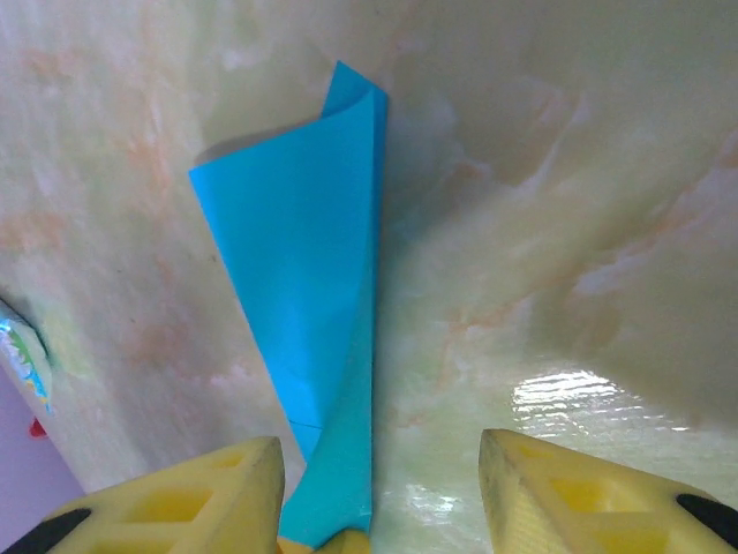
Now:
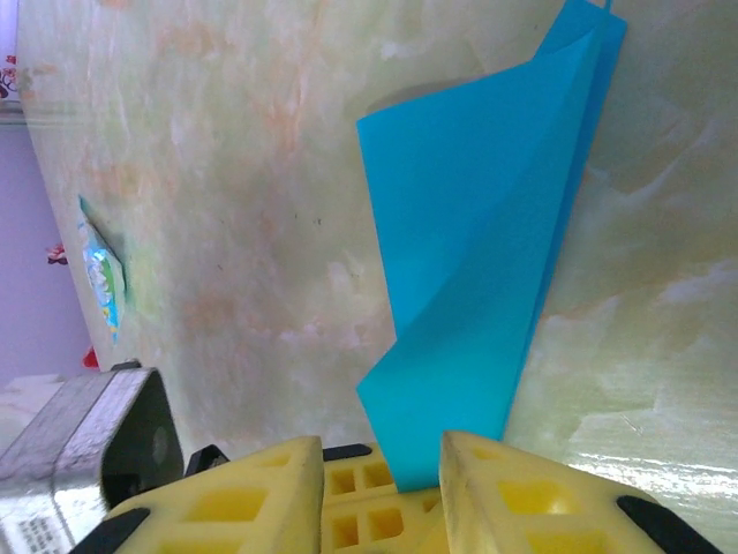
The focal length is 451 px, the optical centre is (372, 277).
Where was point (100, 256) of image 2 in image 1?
[7, 327]
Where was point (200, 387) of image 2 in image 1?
[150, 442]
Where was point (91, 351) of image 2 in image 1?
[35, 421]
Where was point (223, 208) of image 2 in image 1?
[115, 257]
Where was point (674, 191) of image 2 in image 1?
[562, 176]
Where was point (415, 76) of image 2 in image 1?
[266, 86]
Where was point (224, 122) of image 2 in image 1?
[88, 165]
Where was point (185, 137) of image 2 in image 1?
[54, 186]
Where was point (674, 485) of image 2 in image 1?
hidden
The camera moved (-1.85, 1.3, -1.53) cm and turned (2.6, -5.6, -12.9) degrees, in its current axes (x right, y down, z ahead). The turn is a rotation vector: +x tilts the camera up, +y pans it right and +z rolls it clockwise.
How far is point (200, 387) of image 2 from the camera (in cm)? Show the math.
In image 1: (150, 442)
Lens distortion: small
With the camera's turn undone = (150, 442) rotated by (-2.6, 5.6, 12.9) degrees = (167, 410)
Shift in x = 167 − 200 = -33 px
Pixels from centre = 167 − 372 = -205 px
Depth = (focal length × move right − pixels from centre × move ahead) ÷ shift = (451 × (-1.85) − (-205) × (-1.53)) ÷ (-33) = (-834.35 − 313.65) ÷ (-33) = -1148 ÷ (-33) = 34.8 cm
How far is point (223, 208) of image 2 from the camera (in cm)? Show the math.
In image 1: (115, 257)
Lens distortion: small
With the camera's turn undone = (115, 257) rotated by (-2.6, 5.6, 12.9) degrees = (179, 229)
Shift in x = 179 − 223 = -44 px
Pixels from centre = 179 − 372 = -193 px
Depth = (focal length × move right − pixels from centre × move ahead) ÷ shift = (451 × (-1.85) − (-193) × (-1.53)) ÷ (-44) = (-834.35 − 295.29) ÷ (-44) = -1129.64 ÷ (-44) = 25.7 cm
